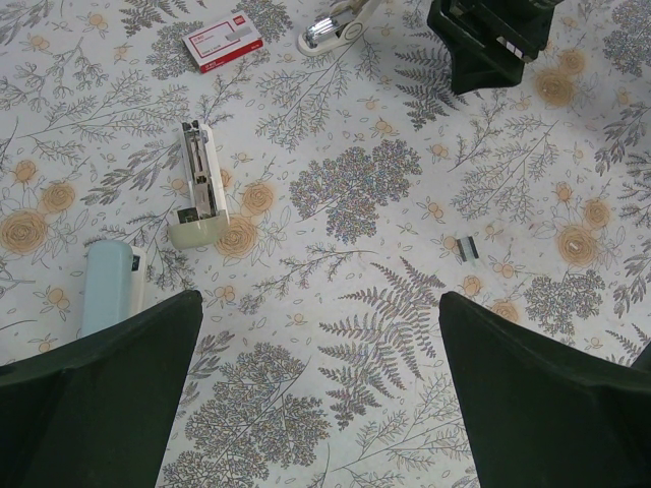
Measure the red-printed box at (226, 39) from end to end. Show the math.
Actual size: about 6.7 cm
Edges: (192, 55), (254, 27)
Size in the image = sqrt((254 - 192)^2 + (55 - 27)^2) = 68 px
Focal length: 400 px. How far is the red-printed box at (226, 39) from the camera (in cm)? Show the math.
Depth = focal length * actual size / size in the image = 400 * 6.7 / 68 = 39.4 cm
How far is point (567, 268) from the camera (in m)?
0.38
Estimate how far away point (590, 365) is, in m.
0.08
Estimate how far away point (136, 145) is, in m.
0.36
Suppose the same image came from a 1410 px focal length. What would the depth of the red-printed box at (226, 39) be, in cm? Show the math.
Depth = focal length * actual size / size in the image = 1410 * 6.7 / 68 = 138.9 cm
